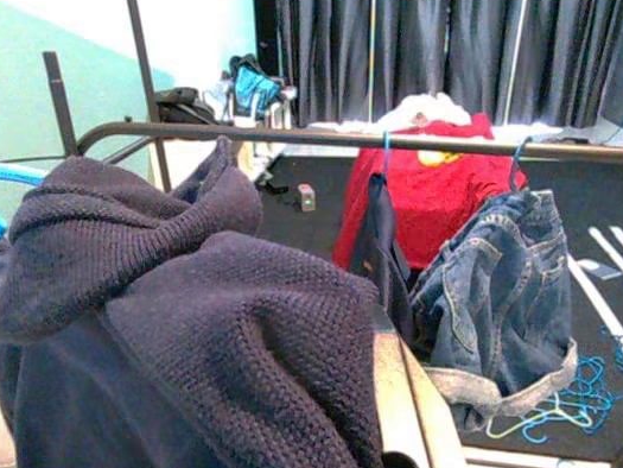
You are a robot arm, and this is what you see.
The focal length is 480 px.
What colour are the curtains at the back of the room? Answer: The curtains are dark grey.
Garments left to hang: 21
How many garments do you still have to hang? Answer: I still have 21 garments to hang.
Estimate the distance that separates the knit @ (188, 318) and the spot at pixel (447, 365). Measure in meters. Answer: about 0.47 m
Please give distance of the spot at pixel (286, 366) from the spot at pixel (498, 247). Measure in meters. Answer: about 0.55 m
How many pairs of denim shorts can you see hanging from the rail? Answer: One pair
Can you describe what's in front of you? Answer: I see a metal clothes rail with a dark knitted garment draped close to me and denim bottoms hanging to the right. Behind it are a large red item, a dark floor with some hangers on it, and long curtains. A pile of bags and other things sits against the pale green and white wall on the left.
